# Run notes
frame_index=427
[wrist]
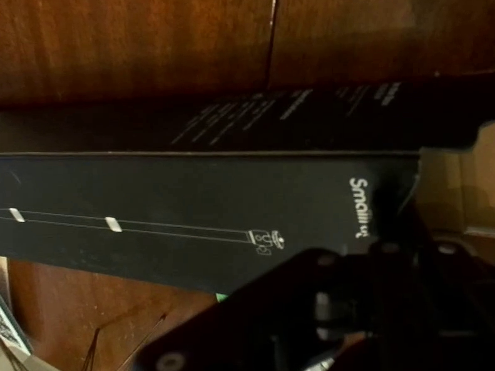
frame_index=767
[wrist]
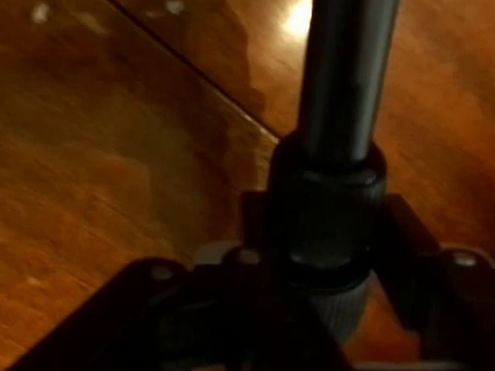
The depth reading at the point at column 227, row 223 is 22 centimetres.
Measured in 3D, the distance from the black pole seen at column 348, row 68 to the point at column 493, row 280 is 5 centimetres.
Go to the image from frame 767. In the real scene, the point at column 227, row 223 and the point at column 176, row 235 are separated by 2 centimetres, point to point.
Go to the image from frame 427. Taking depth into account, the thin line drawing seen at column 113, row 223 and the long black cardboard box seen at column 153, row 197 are 4 centimetres apart.
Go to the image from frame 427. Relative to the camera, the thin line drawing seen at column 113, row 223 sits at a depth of 23 centimetres.
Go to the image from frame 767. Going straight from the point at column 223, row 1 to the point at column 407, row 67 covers 7 centimetres.
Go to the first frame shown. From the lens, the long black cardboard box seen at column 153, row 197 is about 21 centimetres away.
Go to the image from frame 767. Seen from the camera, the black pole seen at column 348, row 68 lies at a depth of 13 centimetres.
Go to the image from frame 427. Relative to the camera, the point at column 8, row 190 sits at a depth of 26 centimetres.
